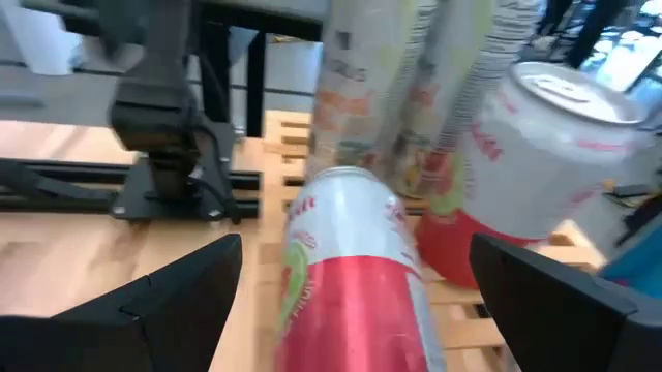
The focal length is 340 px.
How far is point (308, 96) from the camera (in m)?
2.395
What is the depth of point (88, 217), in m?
0.399
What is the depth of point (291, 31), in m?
0.696
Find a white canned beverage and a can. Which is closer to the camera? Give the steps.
White canned beverage: pixel (375, 29), depth ≈ 16.6 cm
Can: pixel (550, 137), depth ≈ 13.4 cm
Depths: 13.4 < 16.6
Closer to the camera: can
